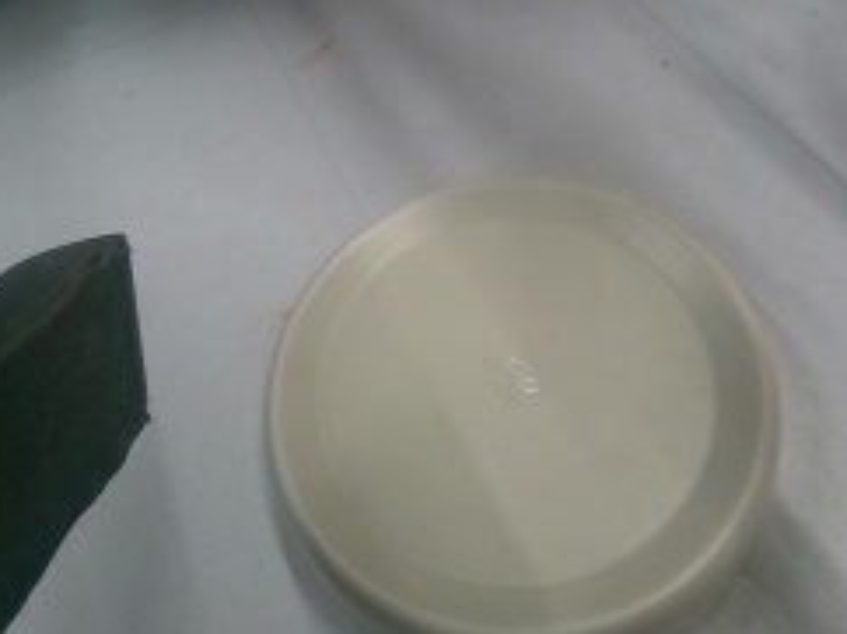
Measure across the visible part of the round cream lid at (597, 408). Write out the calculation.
Physical size ≈ 7.9 cm
Opposite edges: (267, 408), (778, 408)
Size in the image = 778 − 267 = 511 px
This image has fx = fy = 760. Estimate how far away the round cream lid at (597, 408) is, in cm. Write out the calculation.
Depth = focal length × physical size / size in the image = 760 × 7.9 / 511 = 11.7 cm
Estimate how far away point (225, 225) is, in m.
0.175
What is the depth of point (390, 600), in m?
0.104
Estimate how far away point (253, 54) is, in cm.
21.2
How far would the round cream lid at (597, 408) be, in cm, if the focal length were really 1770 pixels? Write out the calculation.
Depth = focal length × physical size / size in the image = 1770 × 7.9 / 511 = 27.4 cm
